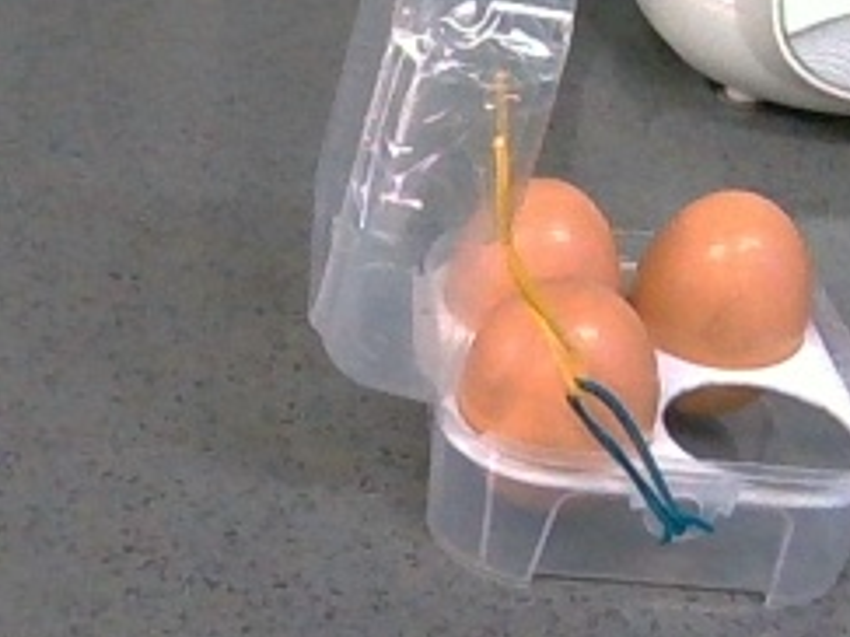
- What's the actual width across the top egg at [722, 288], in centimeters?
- roughly 4.0 centimeters
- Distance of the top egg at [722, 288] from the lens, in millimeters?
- 325 millimeters.
